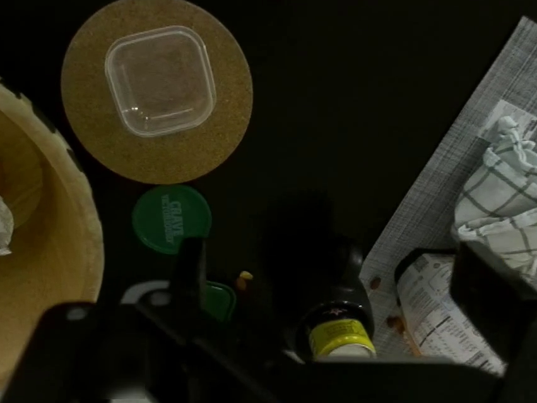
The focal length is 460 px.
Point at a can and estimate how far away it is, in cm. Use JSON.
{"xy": [336, 328], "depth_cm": 42.8}
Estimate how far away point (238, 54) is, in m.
0.432
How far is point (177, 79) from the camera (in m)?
0.417
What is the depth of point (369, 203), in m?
0.530
